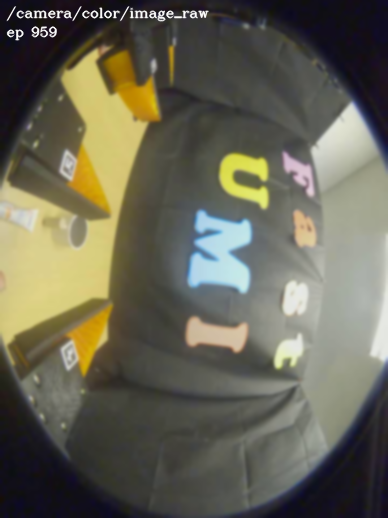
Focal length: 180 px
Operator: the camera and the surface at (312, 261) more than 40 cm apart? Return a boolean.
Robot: true
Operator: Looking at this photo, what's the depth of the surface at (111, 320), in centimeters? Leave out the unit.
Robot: 72.6
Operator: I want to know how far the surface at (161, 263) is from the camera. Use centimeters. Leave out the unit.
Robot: 76.2
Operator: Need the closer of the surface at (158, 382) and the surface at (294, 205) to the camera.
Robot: surface at (158, 382)
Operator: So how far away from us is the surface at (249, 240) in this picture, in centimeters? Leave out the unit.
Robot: 82.6
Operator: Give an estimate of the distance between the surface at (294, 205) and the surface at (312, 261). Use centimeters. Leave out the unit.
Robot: 38.6
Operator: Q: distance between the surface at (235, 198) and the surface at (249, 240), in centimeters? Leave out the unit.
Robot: 23.2
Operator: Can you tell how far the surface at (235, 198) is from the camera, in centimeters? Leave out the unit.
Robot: 83.6
